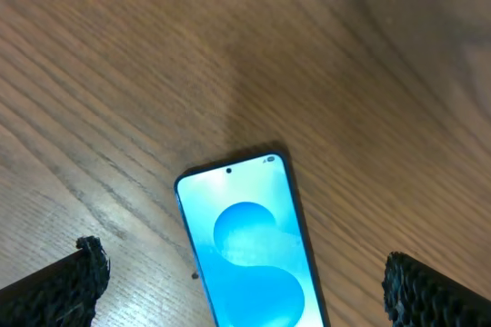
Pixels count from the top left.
Give the distance from the end effector fingertips to the phone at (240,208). Give it in millimeters. -> about 103 mm
